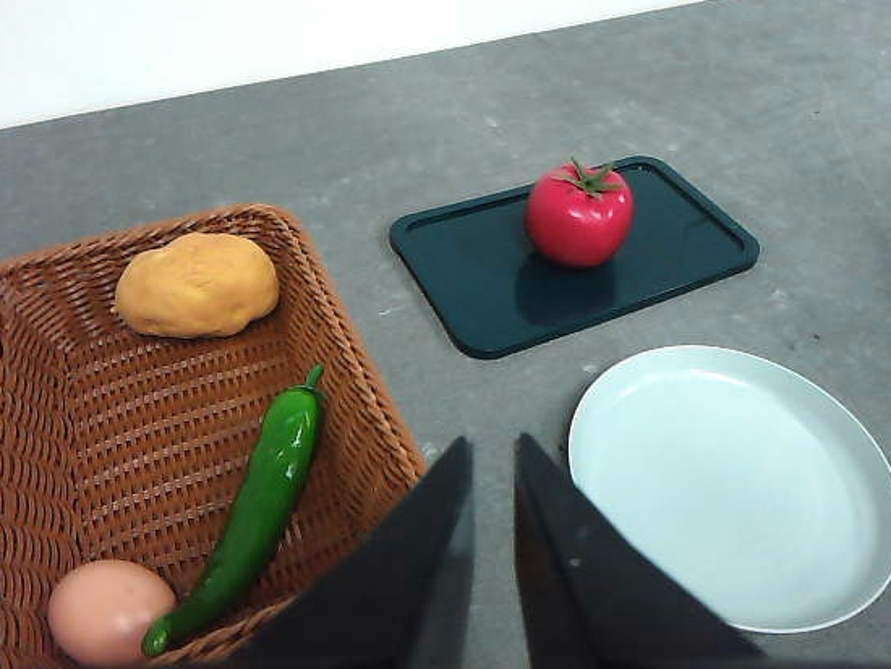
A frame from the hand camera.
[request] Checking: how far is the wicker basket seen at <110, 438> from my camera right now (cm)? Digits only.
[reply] 42.2
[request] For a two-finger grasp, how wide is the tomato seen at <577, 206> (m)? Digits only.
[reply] 0.077
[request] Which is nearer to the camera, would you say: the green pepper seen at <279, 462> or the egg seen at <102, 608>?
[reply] egg
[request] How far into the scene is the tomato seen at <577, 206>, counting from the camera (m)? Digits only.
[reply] 0.527
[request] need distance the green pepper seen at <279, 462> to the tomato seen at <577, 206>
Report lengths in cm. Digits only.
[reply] 26.9
